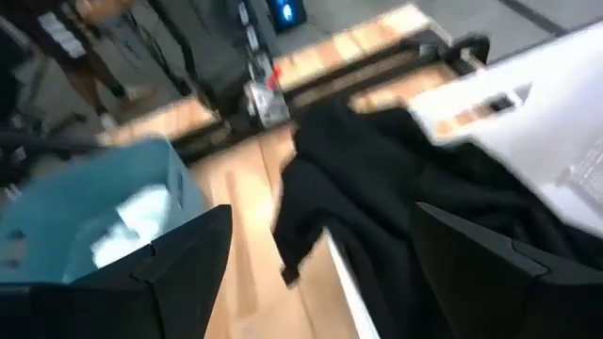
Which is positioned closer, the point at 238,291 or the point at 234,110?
the point at 238,291

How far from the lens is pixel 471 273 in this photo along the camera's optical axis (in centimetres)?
7.6

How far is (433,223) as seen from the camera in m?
0.091

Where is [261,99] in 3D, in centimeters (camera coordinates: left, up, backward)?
(7.0, 12.7, -55.7)

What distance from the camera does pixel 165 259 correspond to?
0.065 metres

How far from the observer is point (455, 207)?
219 mm

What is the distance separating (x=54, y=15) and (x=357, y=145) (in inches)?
65.28

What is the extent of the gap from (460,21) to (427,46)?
5.115 feet

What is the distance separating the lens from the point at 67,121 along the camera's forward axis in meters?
2.278

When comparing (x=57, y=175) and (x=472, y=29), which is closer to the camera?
(x=57, y=175)

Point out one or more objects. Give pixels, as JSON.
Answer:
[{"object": "black cloth", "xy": [396, 188]}]

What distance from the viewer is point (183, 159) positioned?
1.816 ft

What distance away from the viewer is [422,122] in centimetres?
23.2

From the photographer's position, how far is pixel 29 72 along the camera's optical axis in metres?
2.810

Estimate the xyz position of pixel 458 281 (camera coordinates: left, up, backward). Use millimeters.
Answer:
(-42, -30, -81)

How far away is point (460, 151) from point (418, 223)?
163mm

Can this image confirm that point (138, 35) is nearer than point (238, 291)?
No

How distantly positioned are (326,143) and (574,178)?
0.313 meters
